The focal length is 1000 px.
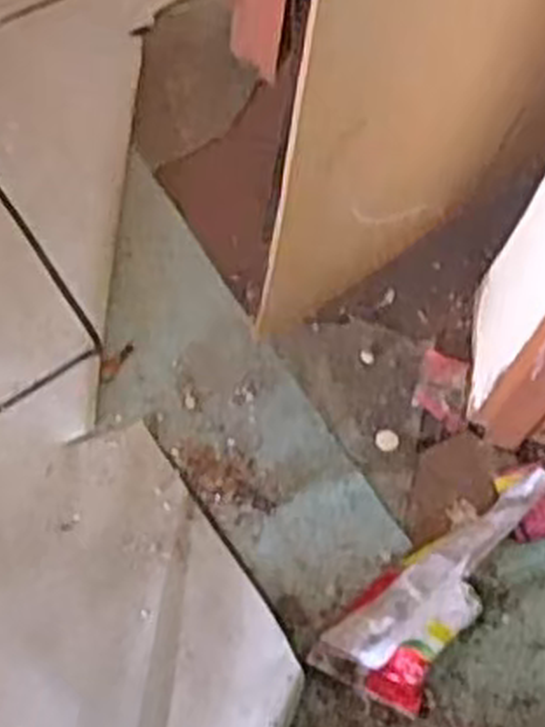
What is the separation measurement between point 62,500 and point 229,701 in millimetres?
159

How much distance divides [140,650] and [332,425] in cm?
18.8

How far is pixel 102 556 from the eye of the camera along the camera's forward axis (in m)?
0.592

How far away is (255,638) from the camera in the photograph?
56.6 centimetres

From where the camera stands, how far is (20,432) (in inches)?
24.29

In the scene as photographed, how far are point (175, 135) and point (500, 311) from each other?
0.267m

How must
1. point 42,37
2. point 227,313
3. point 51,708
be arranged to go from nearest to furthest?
point 51,708 → point 227,313 → point 42,37

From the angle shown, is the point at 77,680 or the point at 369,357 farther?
the point at 369,357

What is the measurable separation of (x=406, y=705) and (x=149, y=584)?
0.164 m

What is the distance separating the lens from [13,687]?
21.68 inches

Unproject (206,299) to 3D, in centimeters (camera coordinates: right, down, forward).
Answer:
(-4.5, -4.2, 68.2)

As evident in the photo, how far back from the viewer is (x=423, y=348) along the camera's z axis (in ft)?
2.247

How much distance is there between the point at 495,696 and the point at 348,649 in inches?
3.78

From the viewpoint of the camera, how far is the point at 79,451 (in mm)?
617

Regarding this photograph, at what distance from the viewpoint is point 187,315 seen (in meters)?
0.673

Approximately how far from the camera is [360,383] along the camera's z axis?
0.663 meters

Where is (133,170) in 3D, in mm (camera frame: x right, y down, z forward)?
(-100, -136, 717)

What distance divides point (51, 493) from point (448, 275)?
30.9 centimetres

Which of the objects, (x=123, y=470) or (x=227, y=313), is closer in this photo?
(x=123, y=470)

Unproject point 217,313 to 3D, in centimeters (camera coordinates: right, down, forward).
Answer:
(-3.8, -3.3, 67.7)

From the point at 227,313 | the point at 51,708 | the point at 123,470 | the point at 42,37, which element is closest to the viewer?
the point at 51,708

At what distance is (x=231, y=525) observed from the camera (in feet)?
1.990

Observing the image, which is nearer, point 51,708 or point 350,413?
point 51,708
